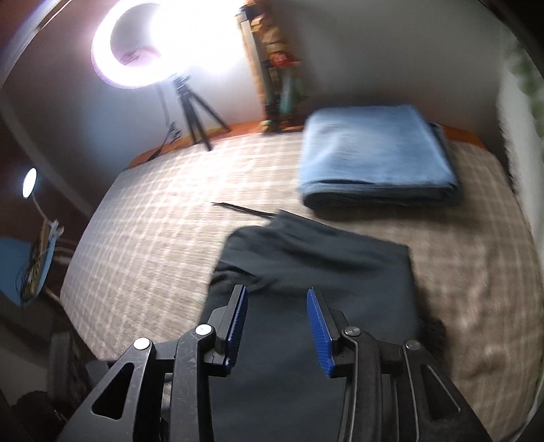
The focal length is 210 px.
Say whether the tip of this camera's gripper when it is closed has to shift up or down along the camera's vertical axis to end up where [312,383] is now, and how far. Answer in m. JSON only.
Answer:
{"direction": "down", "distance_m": 0.092}

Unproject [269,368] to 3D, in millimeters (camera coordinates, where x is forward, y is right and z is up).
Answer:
(169, -4, -125)

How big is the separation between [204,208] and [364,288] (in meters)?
0.29

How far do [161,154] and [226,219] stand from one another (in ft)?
1.45

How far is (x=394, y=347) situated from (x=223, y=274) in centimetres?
20.2

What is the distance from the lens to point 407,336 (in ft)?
0.41

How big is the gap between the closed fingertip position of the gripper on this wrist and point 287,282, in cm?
8.3

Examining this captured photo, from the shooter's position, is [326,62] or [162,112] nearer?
[326,62]

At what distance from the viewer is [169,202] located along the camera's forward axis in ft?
1.31

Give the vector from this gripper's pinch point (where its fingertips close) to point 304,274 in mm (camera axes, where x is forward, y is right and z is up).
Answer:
(79, 29, -4)

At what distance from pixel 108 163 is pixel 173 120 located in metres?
0.55

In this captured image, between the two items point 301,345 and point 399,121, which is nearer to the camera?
point 301,345

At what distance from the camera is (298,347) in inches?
6.75

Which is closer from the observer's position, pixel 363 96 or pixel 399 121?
pixel 399 121

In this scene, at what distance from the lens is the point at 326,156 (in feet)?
0.95

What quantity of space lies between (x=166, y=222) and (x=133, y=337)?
22.1 centimetres

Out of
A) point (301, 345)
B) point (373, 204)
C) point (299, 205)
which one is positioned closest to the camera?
point (301, 345)

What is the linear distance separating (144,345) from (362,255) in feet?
0.63

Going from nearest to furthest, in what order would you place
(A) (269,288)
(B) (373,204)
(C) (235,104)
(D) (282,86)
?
(A) (269,288) → (B) (373,204) → (D) (282,86) → (C) (235,104)

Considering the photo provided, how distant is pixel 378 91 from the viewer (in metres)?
0.34

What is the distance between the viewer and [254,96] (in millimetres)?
431

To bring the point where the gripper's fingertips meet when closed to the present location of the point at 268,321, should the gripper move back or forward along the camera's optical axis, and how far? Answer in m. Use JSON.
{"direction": "forward", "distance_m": 0.070}

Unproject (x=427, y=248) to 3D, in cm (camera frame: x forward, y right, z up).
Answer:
(21.4, 19.2, -1.7)

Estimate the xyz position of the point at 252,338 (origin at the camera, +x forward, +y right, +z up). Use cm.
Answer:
(19.5, -2.2, -10.4)

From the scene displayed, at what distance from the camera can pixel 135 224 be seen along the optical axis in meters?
0.40

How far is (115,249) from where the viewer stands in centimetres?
38.5

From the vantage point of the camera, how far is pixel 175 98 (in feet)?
1.40
